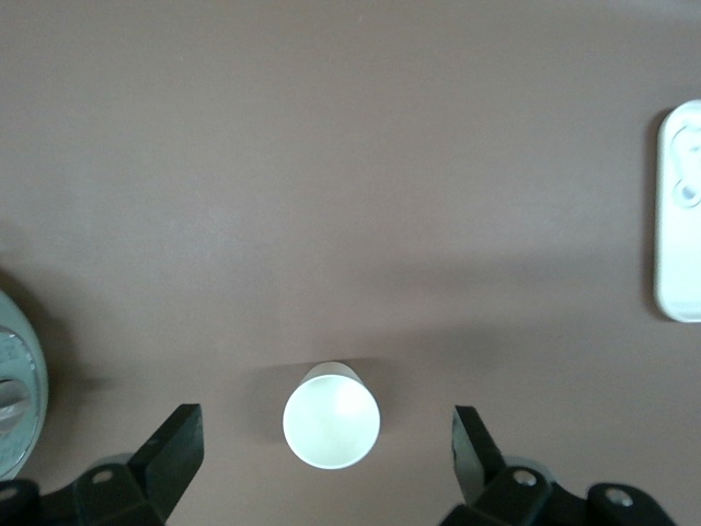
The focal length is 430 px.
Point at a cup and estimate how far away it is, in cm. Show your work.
Position in the image: (331, 414)
Edges: (296, 455), (364, 386)
Apparent span = sqrt((364 - 296)**2 + (455 - 386)**2) = 97 px
Actual span ~ 7.7 cm
Depth = focal length * actual span / apparent span = 430 * 7.7 / 97 = 34.1 cm
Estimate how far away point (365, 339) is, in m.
0.420
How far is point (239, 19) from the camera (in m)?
0.400
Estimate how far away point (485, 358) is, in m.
0.428
